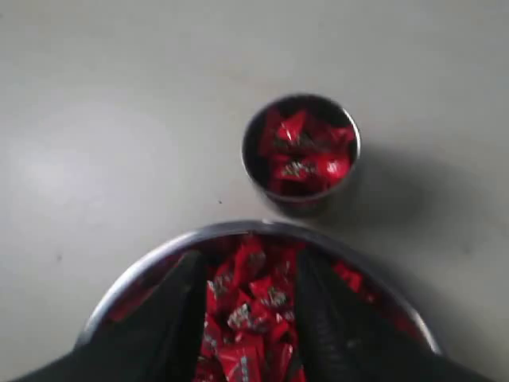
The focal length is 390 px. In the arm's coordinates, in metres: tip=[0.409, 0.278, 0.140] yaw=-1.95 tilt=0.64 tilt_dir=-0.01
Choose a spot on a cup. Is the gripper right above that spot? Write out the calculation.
Cup: at (296, 208)
Going straight down, the gripper lands at: (307, 274)
Offset right in the picture ~ 0.000 m
Offset up in the picture ~ 0.037 m
Picture right, in the arm's axes = (cos(yaw), sin(yaw)) = (cos(-1.95), sin(-1.95)) = (-0.370, -0.929)
Picture up, in the arm's axes = (-sin(yaw), cos(yaw)) = (0.929, -0.370)
Move = offset right * picture right + offset up * picture up = 0.000 * (-0.370, -0.929) + 0.037 * (0.929, -0.370) = (0.034, -0.014) m
Goal = tip + move = (0.409, 0.278) + (0.034, -0.014) = (0.443, 0.264) m
Length of the move = sqrt(0.034**2 + (-0.014)**2) = 0.037 m
Lined up (within 0.02 m)? 0.037 >= 0.02, so no
